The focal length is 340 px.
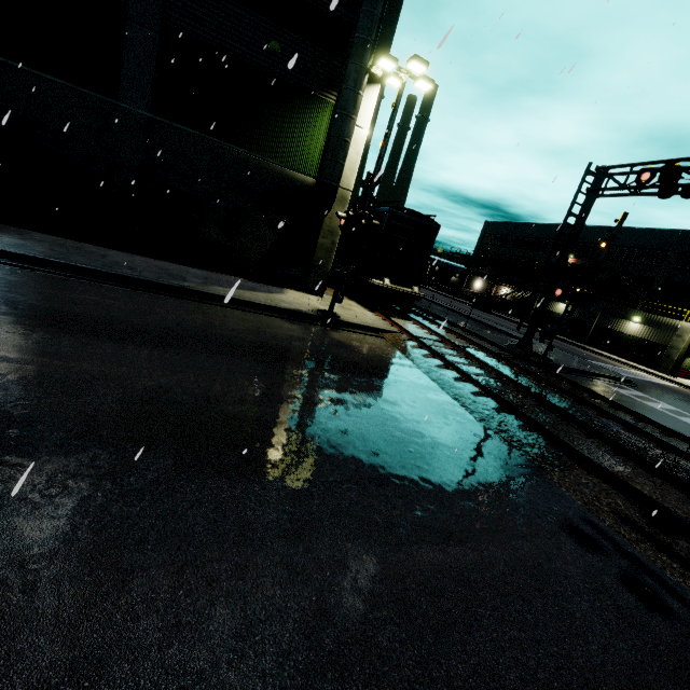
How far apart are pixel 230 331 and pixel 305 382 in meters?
2.93

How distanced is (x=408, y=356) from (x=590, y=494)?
20.5 ft

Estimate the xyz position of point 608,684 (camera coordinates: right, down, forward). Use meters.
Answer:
(2.24, 2.88, 2.93)

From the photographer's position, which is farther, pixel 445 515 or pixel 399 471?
pixel 399 471

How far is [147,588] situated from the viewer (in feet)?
8.57

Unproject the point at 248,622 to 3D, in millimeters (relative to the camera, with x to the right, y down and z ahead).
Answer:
(-724, 2082, 2588)

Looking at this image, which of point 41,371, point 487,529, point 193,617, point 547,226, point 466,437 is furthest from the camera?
point 547,226

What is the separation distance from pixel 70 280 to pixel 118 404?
6524 millimetres

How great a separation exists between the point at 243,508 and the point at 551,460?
6.02 meters

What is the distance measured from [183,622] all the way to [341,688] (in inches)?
46.9

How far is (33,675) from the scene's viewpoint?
78.9 inches

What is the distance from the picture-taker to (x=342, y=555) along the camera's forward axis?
3385mm

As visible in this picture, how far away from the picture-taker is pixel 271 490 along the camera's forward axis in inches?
156

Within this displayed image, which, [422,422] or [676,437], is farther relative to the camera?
[676,437]

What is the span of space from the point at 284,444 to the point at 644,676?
4250mm

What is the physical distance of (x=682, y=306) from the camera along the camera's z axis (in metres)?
37.5

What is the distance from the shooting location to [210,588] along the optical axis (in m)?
2.74

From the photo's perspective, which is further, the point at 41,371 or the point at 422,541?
the point at 41,371

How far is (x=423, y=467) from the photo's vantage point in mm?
5332

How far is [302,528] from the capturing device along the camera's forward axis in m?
3.56

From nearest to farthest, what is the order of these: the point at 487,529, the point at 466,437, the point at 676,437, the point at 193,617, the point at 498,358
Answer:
1. the point at 193,617
2. the point at 487,529
3. the point at 466,437
4. the point at 676,437
5. the point at 498,358

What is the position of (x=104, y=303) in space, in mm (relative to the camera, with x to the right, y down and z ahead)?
(-5691, -980, 8148)

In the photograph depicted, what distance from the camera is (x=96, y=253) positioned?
38.3ft
